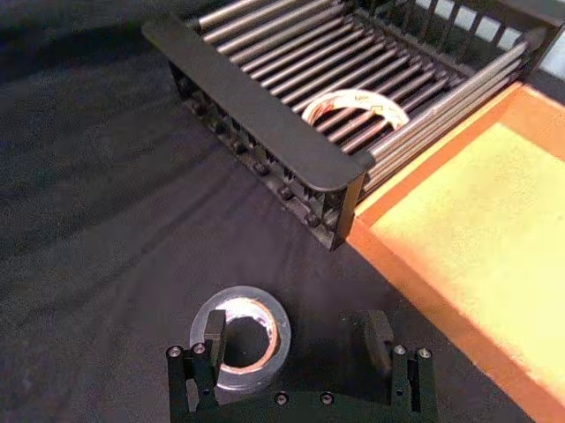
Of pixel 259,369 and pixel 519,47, pixel 519,47 is higher.
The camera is 234 millimetres above the work surface.
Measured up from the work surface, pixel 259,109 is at 87 millimetres.
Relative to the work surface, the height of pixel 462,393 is 0 millimetres.
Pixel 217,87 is 87 millimetres above the work surface.
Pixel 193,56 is 87 millimetres above the work surface.
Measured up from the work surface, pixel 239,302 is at 20 millimetres.
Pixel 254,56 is 17 millimetres above the work surface.
